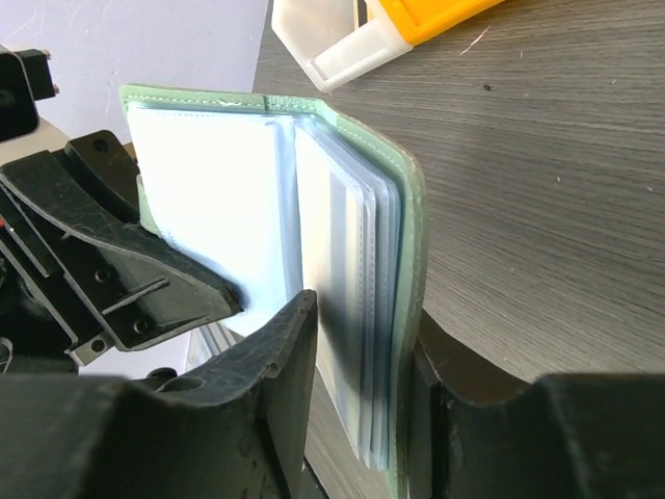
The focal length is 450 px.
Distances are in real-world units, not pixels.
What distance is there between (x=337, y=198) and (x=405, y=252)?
24 mm

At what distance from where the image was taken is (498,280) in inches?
9.72

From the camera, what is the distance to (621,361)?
0.186m

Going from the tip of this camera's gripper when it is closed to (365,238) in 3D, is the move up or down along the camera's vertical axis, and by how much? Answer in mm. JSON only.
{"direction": "up", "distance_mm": 20}

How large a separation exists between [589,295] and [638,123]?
8.0 centimetres

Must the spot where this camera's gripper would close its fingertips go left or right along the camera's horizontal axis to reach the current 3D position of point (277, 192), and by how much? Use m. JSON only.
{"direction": "left", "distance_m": 0.025}

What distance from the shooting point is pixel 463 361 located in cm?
8.5

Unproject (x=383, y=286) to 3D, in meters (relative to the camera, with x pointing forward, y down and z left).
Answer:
(0.103, 0.008, -0.012)

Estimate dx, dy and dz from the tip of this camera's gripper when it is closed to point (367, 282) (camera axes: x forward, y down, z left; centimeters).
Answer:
(-4.5, -1.0, -0.1)

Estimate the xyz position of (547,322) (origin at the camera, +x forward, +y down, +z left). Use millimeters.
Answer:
(218, 37, -108)

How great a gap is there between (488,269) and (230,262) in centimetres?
15.0

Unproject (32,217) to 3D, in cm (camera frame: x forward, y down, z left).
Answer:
(20.8, -1.4, 13.3)

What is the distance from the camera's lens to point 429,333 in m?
0.102

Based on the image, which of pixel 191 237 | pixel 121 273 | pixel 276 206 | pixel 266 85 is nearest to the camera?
pixel 276 206

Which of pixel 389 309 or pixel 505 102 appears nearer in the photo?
pixel 389 309

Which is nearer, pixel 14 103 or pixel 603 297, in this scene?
pixel 603 297

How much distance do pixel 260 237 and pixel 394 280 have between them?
0.075 m

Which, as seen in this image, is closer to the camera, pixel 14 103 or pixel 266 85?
pixel 14 103

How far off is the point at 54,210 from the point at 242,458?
0.598ft

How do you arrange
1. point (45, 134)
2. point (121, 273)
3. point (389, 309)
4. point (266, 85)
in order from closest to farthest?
point (389, 309) → point (121, 273) → point (45, 134) → point (266, 85)

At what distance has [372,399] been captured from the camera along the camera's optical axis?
0.116 metres

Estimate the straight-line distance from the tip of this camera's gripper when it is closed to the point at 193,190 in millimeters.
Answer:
73

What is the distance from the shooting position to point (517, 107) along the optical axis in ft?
0.800

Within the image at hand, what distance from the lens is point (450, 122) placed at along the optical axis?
289 millimetres

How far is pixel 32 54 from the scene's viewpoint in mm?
223

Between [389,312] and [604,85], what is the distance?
0.176 meters

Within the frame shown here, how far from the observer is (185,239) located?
186 millimetres
